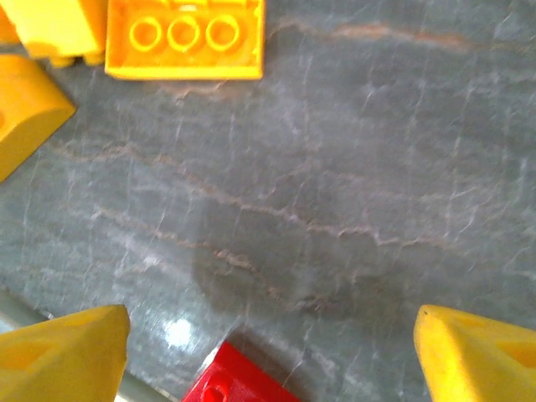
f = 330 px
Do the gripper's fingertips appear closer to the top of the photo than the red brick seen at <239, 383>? Yes.
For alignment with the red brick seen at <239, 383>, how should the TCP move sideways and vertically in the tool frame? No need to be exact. Shift 0.01 m left and 0.04 m down.
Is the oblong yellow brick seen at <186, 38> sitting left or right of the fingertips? I'm going with left.
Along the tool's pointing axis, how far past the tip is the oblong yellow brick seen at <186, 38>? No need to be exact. Estimated 0.08 m.
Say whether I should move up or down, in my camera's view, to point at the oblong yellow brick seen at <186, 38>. It has to go up to point at the oblong yellow brick seen at <186, 38>.
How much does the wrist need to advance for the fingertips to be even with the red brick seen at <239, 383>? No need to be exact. 0.01 m more.
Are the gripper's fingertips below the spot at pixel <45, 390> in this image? No.
